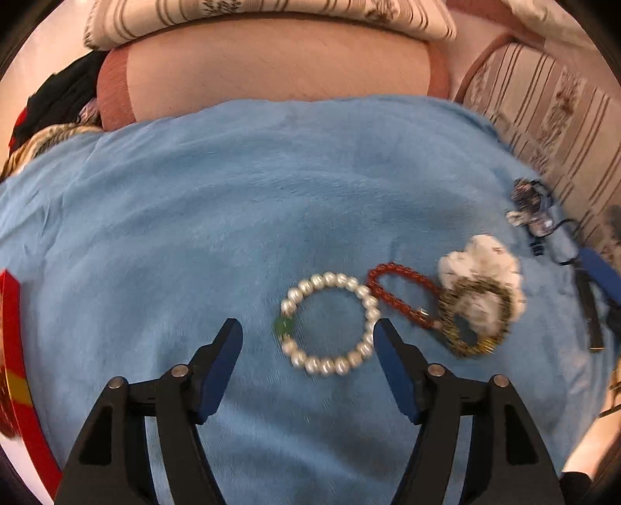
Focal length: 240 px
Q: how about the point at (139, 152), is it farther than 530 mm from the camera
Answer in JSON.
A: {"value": false}
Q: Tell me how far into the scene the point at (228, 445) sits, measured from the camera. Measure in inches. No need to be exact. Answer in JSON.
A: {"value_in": 4}
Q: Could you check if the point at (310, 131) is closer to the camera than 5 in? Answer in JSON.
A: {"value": false}
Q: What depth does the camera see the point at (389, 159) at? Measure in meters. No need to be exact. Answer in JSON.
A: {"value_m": 0.25}
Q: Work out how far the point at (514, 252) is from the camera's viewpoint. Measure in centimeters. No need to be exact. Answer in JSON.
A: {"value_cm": 19}
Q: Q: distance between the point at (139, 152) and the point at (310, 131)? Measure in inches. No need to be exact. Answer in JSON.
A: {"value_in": 9}
